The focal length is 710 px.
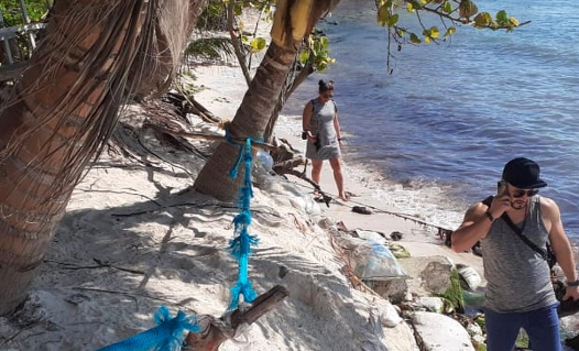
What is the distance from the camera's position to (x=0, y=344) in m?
3.11

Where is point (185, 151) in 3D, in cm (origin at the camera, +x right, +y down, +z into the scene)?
(-104, -24, 708)

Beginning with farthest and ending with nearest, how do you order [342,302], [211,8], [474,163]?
1. [474,163]
2. [211,8]
3. [342,302]

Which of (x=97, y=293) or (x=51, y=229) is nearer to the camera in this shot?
(x=51, y=229)

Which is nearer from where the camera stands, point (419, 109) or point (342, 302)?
point (342, 302)

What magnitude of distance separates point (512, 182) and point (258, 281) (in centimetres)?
165

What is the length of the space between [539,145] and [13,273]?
1179 cm

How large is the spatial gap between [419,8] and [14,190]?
4.23 metres

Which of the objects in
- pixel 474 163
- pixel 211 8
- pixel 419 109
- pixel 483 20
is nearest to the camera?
pixel 483 20

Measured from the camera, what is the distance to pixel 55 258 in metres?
4.35

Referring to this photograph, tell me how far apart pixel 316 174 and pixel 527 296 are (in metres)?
5.57

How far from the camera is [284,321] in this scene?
13.7 feet

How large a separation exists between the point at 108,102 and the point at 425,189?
8846 mm

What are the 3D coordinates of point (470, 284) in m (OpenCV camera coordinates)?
(1.83, 1.10, 7.17)

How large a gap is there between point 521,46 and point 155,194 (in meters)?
20.2

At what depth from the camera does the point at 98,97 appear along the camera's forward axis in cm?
259

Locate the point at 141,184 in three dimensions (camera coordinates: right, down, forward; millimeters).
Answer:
(-1226, 74, 5853)

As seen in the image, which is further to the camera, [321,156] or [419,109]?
[419,109]

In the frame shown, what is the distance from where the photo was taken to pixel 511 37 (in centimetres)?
2552

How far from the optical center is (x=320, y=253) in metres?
5.42

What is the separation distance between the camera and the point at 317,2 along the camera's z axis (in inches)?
206

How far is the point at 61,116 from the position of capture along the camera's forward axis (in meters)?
2.65

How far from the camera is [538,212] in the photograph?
159 inches
